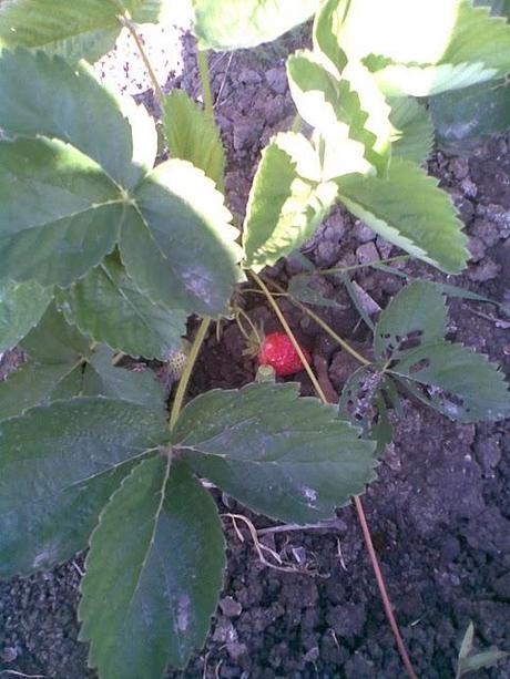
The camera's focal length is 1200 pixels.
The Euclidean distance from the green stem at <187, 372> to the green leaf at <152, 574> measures 104 millimeters.
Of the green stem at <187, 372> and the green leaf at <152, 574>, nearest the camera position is the green leaf.
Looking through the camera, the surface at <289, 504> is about 446 millimeters away.
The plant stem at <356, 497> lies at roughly 525 millimeters from the camera.
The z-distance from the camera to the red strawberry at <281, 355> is 556 millimeters.
